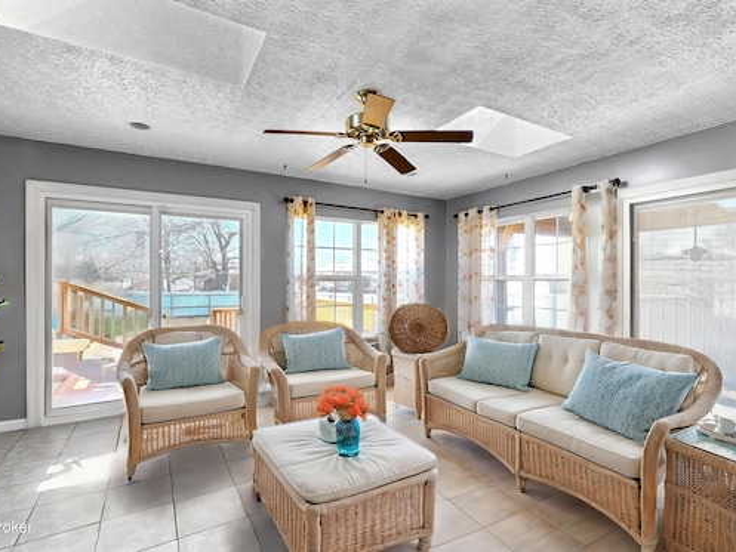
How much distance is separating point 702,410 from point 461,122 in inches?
91.0

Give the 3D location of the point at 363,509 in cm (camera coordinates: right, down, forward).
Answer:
(-2, 106, 181)

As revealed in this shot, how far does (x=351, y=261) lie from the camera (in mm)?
5016

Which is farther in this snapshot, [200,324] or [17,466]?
[200,324]

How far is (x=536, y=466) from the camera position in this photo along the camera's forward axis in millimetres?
2422

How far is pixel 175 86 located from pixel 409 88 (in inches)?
55.7

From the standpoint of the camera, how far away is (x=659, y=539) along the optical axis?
2.04 meters

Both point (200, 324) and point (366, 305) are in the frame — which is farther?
point (366, 305)

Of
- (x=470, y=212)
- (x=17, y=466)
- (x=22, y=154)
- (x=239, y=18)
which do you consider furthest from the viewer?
(x=470, y=212)

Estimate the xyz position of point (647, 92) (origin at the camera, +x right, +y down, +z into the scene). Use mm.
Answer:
(1718, -1131, 2483)

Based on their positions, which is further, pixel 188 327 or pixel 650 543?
pixel 188 327

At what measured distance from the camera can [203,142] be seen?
337cm

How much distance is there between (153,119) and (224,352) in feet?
6.50

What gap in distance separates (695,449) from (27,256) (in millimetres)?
4687

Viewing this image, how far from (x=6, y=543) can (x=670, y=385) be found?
3.51 m

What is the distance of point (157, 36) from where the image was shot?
6.82ft

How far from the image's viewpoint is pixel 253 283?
4236 mm

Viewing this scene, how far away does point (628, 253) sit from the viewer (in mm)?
3629

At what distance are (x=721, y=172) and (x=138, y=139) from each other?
4.59 metres

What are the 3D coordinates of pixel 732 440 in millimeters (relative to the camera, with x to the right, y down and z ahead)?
(1680, 759, 1874)

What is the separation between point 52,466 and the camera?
8.82ft

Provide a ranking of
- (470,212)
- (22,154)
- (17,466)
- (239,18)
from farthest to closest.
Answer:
1. (470,212)
2. (22,154)
3. (17,466)
4. (239,18)

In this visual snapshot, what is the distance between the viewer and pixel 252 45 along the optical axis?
6.79 ft
